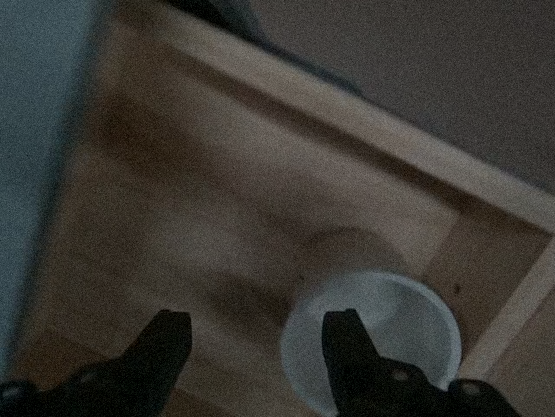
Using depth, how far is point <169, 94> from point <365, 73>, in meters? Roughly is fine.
0.24 m
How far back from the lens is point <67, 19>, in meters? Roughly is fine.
0.09 m
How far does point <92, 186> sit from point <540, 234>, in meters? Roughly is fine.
0.30 m
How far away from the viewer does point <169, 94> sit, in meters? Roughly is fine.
0.24 m
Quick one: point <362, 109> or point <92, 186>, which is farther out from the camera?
point <92, 186>
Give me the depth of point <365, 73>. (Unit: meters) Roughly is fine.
0.38 m
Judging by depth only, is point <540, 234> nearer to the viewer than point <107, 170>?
yes
